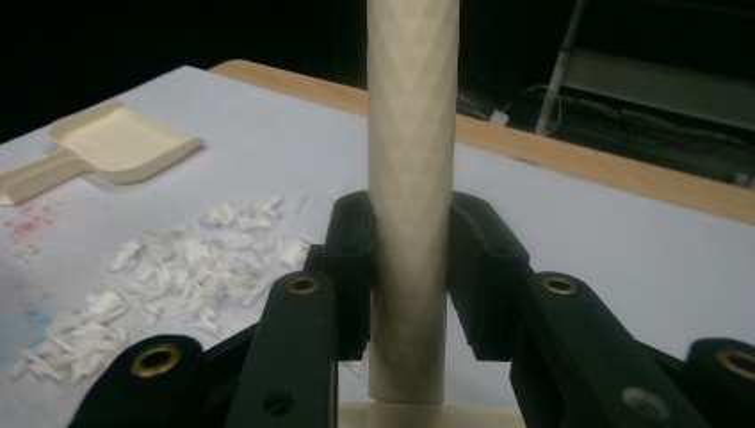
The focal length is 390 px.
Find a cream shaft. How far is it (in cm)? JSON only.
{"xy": [412, 179], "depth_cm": 9.0}
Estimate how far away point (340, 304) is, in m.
0.077
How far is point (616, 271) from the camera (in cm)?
30.2
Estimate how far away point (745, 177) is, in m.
1.448
